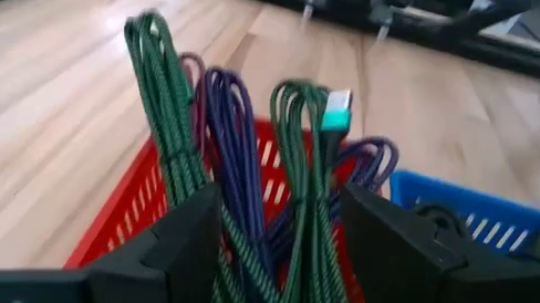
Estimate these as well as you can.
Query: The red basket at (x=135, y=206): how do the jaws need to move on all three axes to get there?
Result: The fingertips will meet the red basket at (x=135, y=206) after a gripper-frame move of 6.0 cm to the left, 2.5 cm down and 4.0 cm forward.
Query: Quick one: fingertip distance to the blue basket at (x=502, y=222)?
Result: The Euclidean distance from the gripper fingertips to the blue basket at (x=502, y=222) is 14.2 cm.
